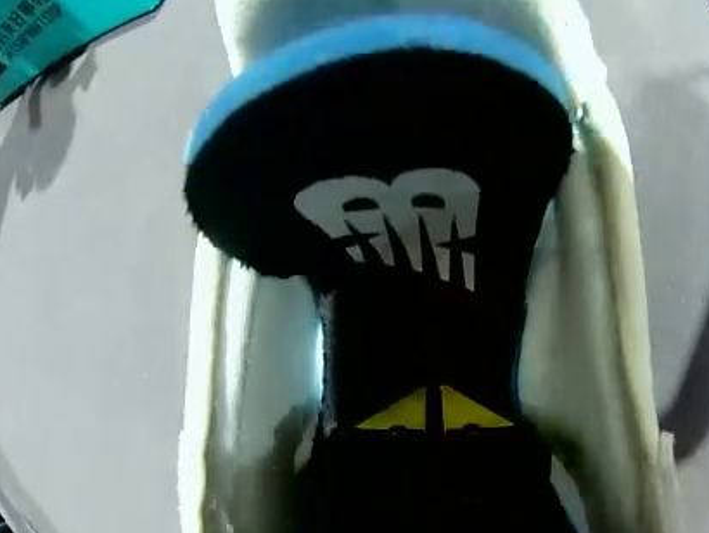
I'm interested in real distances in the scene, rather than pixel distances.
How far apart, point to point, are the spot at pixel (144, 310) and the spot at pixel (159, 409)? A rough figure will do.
2 inches.
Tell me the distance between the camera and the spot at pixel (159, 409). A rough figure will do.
6 inches.
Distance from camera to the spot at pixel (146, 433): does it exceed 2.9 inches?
Yes.
